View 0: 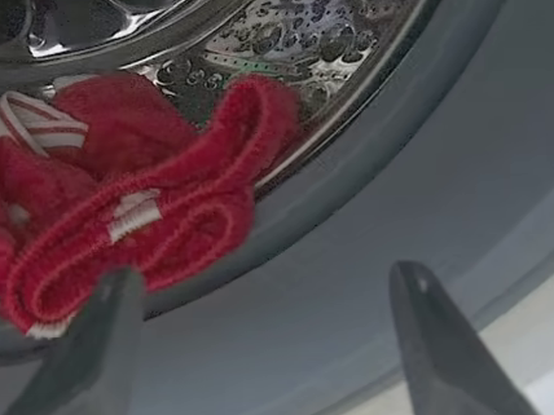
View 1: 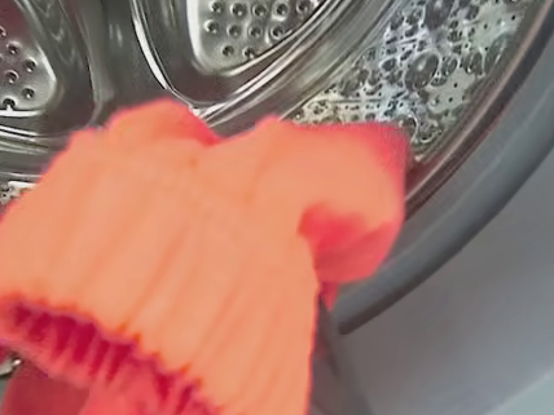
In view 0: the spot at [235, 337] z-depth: 168 mm
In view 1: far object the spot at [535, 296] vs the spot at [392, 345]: the spot at [392, 345]
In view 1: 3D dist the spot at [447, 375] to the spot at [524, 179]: 43 mm
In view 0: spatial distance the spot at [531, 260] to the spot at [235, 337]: 77 mm
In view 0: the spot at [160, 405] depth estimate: 167 mm
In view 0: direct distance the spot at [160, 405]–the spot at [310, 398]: 42 mm
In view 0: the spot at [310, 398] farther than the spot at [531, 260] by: 25 mm
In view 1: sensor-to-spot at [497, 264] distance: 128 mm
